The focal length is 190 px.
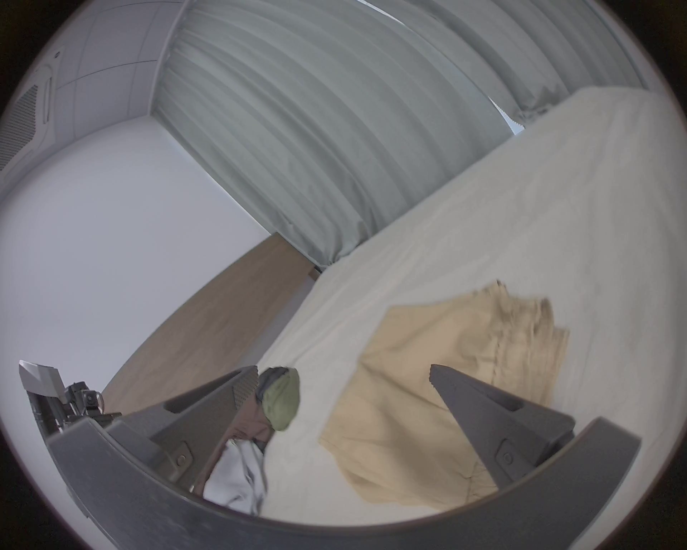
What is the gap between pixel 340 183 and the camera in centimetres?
99.5

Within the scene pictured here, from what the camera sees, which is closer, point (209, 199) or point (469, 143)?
point (469, 143)

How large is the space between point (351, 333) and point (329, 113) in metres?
1.025

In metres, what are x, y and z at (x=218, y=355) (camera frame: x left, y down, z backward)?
(0.605, 0.385, -0.756)

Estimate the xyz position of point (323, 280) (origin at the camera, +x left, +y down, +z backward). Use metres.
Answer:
(0.123, 0.029, -1.171)

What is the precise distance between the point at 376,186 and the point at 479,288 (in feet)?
2.842

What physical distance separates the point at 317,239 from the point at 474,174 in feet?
3.268

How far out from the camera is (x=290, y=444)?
0.872ft

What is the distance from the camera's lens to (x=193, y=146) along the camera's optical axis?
3.455 ft

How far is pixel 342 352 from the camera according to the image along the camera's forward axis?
1.281 ft

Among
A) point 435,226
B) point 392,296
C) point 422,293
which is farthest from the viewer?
point 435,226

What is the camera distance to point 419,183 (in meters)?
0.847

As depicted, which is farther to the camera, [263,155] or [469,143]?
[263,155]

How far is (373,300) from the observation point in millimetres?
469

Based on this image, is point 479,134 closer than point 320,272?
Yes

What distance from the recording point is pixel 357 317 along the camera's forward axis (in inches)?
18.25

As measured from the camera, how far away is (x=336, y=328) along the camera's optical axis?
1.648 ft

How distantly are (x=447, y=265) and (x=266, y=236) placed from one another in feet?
4.296

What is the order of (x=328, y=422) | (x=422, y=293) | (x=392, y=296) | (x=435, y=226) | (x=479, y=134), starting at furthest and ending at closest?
1. (x=479, y=134)
2. (x=435, y=226)
3. (x=392, y=296)
4. (x=422, y=293)
5. (x=328, y=422)

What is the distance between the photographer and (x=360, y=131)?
782mm

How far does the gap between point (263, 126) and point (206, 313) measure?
1.142 metres

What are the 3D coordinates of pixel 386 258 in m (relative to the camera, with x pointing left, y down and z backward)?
(-0.151, -0.060, -0.633)

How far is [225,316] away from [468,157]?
145.6 centimetres
